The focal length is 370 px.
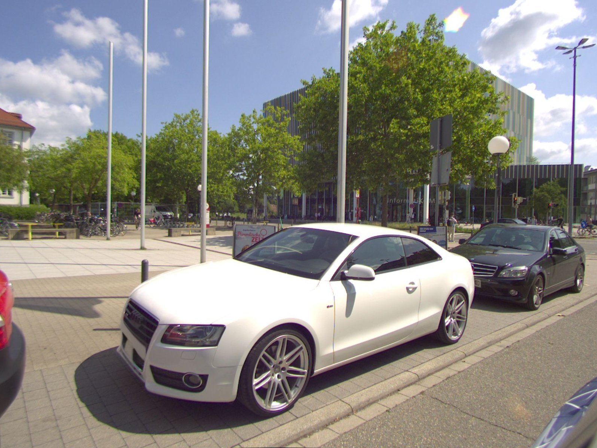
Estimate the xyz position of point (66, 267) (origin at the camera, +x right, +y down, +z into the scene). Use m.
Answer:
(-6.22, 1.12, 9.62)

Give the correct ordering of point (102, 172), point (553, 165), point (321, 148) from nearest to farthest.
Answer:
point (321, 148) < point (102, 172) < point (553, 165)

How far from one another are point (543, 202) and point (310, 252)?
5127 cm

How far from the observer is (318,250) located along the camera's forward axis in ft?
16.7

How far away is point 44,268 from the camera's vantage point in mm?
9303

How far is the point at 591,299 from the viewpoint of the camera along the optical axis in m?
7.70

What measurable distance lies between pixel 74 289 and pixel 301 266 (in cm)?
455

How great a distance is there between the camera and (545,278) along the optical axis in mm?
6656

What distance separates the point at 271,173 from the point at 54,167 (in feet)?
51.1

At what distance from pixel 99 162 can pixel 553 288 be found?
74.3 ft

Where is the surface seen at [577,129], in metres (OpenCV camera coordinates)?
(21.36, -7.00, 29.56)

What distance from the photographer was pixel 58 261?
1076 cm

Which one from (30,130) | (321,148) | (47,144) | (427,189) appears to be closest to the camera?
(321,148)

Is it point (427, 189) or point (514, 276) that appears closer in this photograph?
point (514, 276)

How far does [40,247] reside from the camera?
47.0 feet

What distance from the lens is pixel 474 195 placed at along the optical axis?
67981 mm

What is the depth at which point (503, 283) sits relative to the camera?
6369 mm

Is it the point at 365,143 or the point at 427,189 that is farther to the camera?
the point at 427,189

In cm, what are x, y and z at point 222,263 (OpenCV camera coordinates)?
(-79, 39, 380)

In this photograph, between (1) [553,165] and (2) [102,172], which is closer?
(2) [102,172]

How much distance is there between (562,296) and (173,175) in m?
34.2

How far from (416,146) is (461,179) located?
493 centimetres

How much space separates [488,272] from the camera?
7.54m
